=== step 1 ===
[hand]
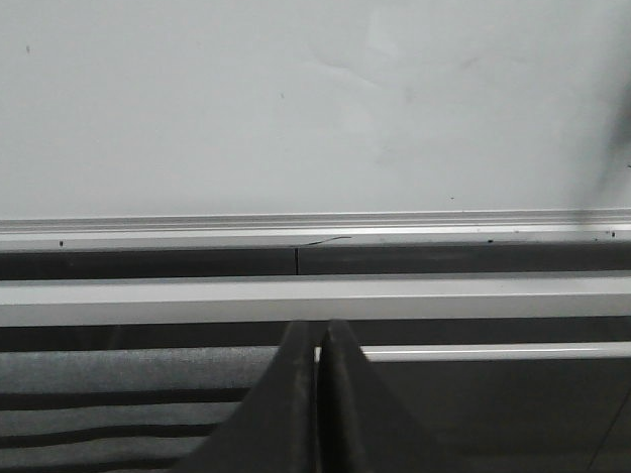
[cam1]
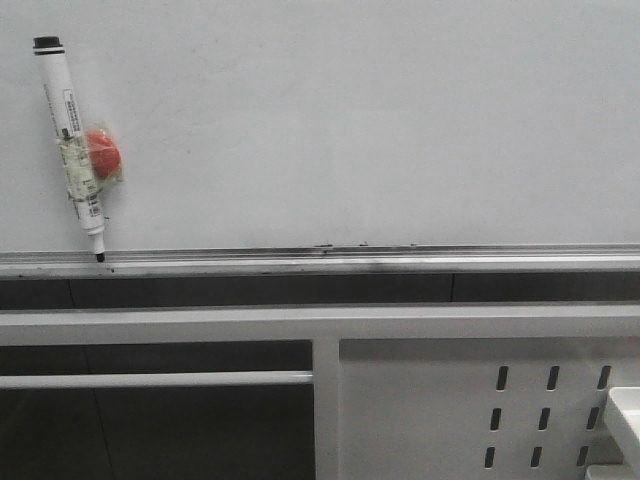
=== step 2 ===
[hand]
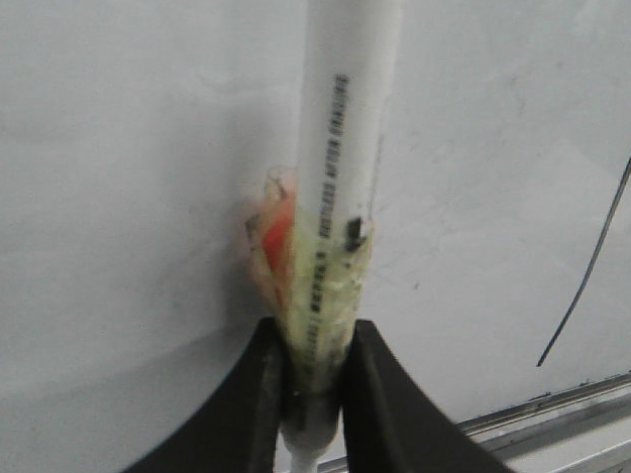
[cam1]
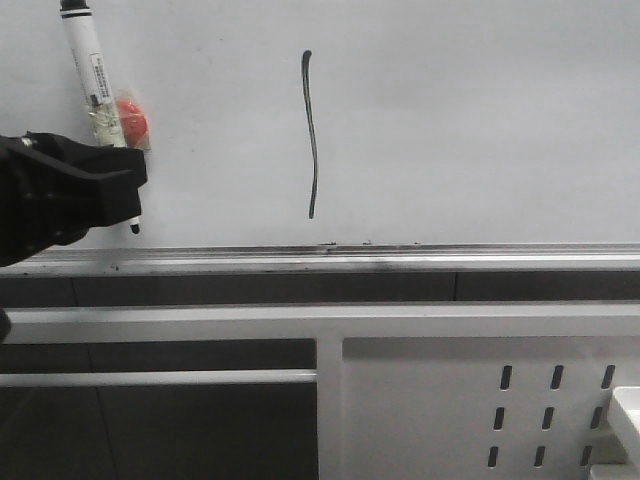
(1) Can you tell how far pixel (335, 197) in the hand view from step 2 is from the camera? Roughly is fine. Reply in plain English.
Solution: Pixel (335, 197) in the hand view from step 2 sits about 8 centimeters away.
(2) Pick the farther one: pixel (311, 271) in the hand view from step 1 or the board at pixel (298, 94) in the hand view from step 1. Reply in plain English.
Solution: Pixel (311, 271) in the hand view from step 1, it's more distant.
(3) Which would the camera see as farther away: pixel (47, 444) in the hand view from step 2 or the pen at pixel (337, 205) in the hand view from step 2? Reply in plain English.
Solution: pixel (47, 444) in the hand view from step 2
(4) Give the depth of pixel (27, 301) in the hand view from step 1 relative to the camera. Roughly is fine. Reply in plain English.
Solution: About 28 centimeters from the camera.
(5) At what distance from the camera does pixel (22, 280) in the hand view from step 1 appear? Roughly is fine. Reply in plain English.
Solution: Depth: 28 centimeters.
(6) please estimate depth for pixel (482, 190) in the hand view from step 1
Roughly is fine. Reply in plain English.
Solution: 25 centimeters or so.
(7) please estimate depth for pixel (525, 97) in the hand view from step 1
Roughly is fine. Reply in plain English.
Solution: About 22 centimeters.
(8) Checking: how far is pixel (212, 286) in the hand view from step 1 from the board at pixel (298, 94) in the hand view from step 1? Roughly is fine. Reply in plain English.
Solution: About 13 centimeters.
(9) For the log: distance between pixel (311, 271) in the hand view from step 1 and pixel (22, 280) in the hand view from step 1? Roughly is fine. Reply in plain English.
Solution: Estimated: 16 centimeters.
